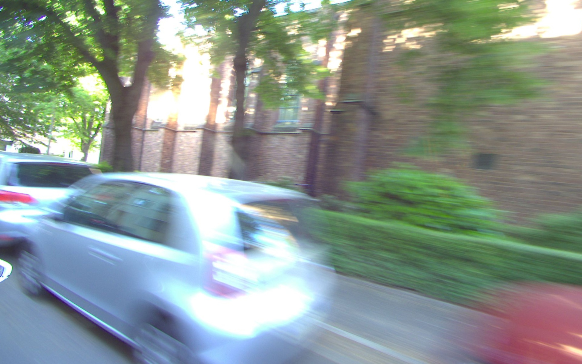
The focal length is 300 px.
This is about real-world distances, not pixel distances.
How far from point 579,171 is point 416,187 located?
25.9ft

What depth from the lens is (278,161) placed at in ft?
69.9

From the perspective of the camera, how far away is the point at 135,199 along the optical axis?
2.43m

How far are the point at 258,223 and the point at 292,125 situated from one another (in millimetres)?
18396

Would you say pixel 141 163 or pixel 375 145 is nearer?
pixel 375 145

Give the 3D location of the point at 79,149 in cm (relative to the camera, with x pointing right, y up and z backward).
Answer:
(-3219, 595, -4530)

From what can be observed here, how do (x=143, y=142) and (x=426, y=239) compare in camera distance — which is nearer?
(x=426, y=239)

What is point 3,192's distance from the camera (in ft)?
13.3

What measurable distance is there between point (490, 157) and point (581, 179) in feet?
8.28

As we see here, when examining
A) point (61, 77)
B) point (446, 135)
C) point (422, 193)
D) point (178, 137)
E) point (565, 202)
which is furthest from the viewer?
point (178, 137)

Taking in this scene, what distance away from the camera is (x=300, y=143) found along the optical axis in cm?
1899

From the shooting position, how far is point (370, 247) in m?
5.02

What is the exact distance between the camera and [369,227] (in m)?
5.12

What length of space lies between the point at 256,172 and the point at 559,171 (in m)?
16.9

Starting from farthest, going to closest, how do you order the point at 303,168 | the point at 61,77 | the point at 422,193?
the point at 303,168 > the point at 61,77 > the point at 422,193

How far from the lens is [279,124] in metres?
21.6

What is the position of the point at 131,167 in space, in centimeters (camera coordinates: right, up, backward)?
(-629, 85, -1169)

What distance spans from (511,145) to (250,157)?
902 cm

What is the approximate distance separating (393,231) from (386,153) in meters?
8.28

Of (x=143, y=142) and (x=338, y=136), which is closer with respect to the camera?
(x=338, y=136)

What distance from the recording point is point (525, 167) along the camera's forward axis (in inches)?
400

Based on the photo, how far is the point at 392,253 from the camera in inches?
192

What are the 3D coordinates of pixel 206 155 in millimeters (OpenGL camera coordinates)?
(-6972, 2715, -24302)
